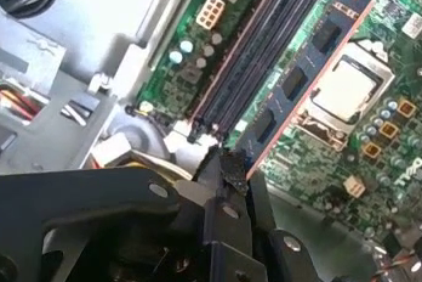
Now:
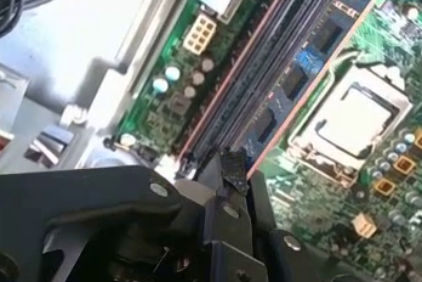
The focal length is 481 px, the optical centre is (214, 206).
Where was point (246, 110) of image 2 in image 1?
[250, 80]
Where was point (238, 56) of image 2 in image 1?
[242, 31]
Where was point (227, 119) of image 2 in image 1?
[233, 89]
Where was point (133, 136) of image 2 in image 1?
[151, 104]
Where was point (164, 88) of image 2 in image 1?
[178, 59]
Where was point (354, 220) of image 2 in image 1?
[346, 182]
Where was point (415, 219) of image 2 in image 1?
[400, 181]
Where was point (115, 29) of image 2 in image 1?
[137, 9]
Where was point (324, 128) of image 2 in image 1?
[318, 96]
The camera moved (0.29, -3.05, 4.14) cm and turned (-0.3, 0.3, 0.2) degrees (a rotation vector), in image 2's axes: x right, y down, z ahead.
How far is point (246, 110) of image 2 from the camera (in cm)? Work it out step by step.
In image 1: (250, 80)
Lens distortion: small
Without the rotation = (250, 80) rotated by (0.3, -0.3, -0.2) degrees = (247, 77)
Parallax in y = 77 − 110 = -33 px
Pixels from centre = 77 − 206 = -129 px
Depth = (focal length × move down − pixels from centre × move ahead) / parallax = (481 × (-3.05) − (-129) × 4.14) / (-33) = (-1467.05 − (-534.06)) / (-33) = -932.99 / (-33) = 28.3 cm
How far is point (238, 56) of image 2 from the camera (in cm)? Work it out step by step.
In image 1: (242, 31)
Lens distortion: small
Without the rotation = (242, 31) rotated by (0.3, -0.3, -0.2) degrees = (239, 28)
Parallax in y = 28 − 56 = -28 px
Pixels from centre = 28 − 206 = -178 px
Depth = (focal length × move down − pixels from centre × move ahead) / parallax = (481 × (-3.05) − (-178) × 4.14) / (-28) = (-1467.05 − (-736.92)) / (-28) = -730.13 / (-28) = 26.1 cm
